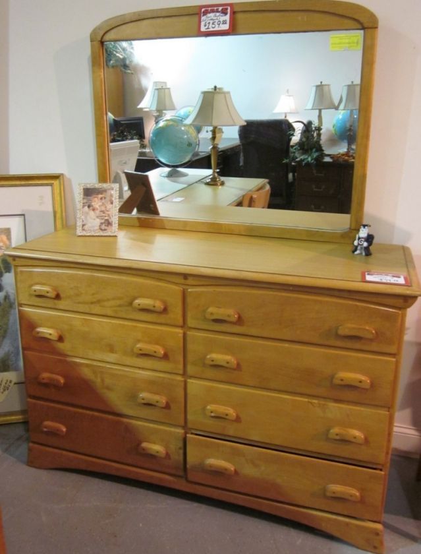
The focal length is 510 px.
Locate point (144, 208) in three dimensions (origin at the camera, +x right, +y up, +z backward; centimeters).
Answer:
(-27, 27, -204)

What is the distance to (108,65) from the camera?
196 centimetres

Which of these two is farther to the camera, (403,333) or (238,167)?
(238,167)

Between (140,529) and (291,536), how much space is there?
522mm

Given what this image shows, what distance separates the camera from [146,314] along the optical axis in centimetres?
171

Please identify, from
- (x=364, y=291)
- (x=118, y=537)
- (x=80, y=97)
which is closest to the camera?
(x=364, y=291)

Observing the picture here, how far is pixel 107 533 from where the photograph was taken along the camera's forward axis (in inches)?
68.9

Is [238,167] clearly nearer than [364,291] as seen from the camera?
No

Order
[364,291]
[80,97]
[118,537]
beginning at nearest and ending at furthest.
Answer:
[364,291]
[118,537]
[80,97]

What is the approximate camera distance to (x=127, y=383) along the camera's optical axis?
1809mm

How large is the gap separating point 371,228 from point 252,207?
0.45 metres

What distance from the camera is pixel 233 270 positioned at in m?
1.56

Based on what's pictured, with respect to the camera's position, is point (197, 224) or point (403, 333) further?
point (197, 224)

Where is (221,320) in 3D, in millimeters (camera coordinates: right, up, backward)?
(36, -140, -1622)

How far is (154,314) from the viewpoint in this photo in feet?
5.56

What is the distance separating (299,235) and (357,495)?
2.93ft

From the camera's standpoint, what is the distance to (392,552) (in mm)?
1682

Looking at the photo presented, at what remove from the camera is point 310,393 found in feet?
5.27

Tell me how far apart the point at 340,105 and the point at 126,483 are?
161 cm

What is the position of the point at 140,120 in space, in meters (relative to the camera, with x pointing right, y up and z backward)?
(-0.28, 0.62, -2.00)

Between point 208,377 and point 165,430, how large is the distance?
0.29m

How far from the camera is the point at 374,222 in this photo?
186 cm

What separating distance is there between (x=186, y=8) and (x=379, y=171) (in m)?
0.89
